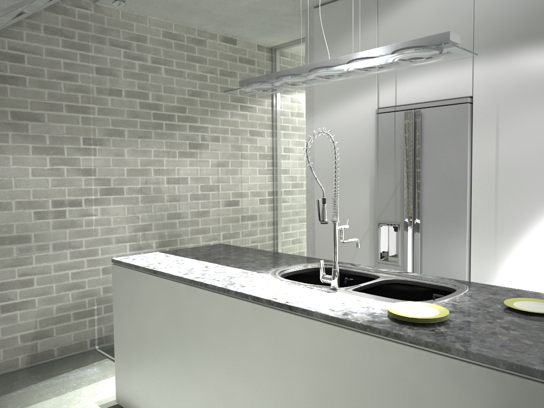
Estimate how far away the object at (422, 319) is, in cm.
171.6
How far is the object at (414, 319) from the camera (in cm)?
171.7
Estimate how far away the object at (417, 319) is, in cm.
171.7
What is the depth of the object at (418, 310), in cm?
171.6
